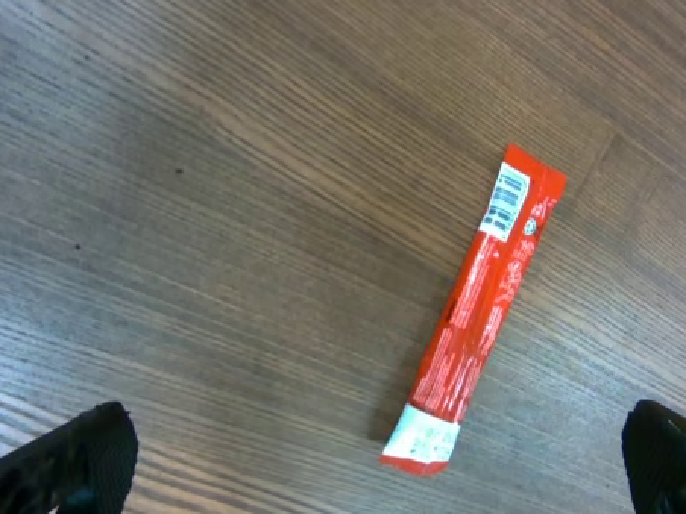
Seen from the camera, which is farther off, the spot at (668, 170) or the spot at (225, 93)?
The spot at (668, 170)
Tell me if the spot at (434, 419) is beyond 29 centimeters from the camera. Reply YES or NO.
NO
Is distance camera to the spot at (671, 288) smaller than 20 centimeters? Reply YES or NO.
NO
